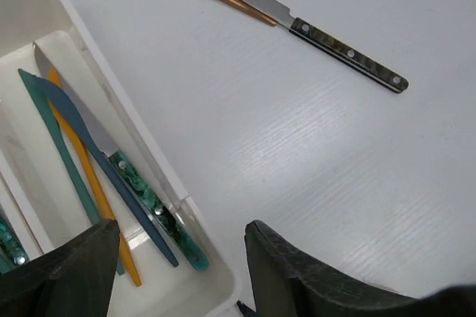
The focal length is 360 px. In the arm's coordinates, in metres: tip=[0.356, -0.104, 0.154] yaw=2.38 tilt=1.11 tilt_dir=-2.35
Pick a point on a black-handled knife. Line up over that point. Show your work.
Black-handled knife: at (259, 0)
Going straight down, the gripper lands at: (184, 243)
Offset right in the image ~ 0.069 m
Offset up in the image ~ 0.218 m
Image right, in the arm's axes = (cos(yaw), sin(yaw)) = (cos(2.38), sin(2.38)) = (-0.724, 0.690)
Image up, in the arm's axes = (-sin(yaw), cos(yaw)) = (-0.690, -0.724)
Move = offset right * image right + offset up * image up = 0.069 * (-0.724, 0.690) + 0.218 * (-0.690, -0.724) = (-0.200, -0.110) m
Goal = tip + move = (0.356, -0.104) + (-0.200, -0.110) = (0.156, -0.214) m
Length of the move = sqrt((-0.200)**2 + (-0.110)**2) = 0.228 m
Lined up before moving (within 0.02 m)? 0.228 >= 0.02, so no
